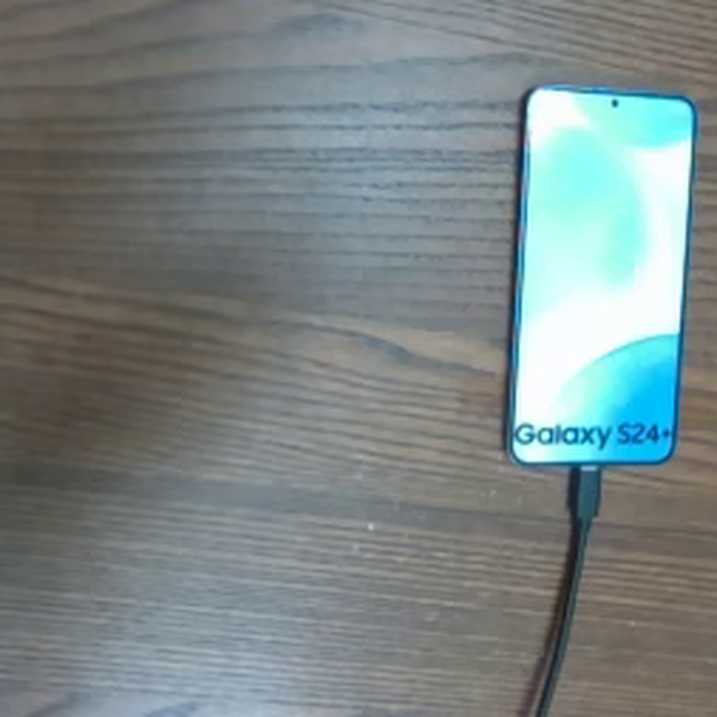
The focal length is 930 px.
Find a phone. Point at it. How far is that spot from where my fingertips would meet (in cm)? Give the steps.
Where the fingertips would meet: at (355, 560), depth ≈ 9.5 cm
Phone: at (610, 137), depth ≈ 38.0 cm
Forward = object depth - fingertip depth = 38.0 - 9.5 = 28.5 cm
Right of the fingertips ≈ 10.2 cm
Down from the fingertips ≈ -7.4 cm
Straight-line distance = sqrt(forward^2 + right^2 + down^2) = sqrt(28.5^2 + 10.2^2 + (-7.4)^2) = 31.2 cm
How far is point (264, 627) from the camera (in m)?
0.376
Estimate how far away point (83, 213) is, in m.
0.352
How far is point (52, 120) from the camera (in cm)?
34.8
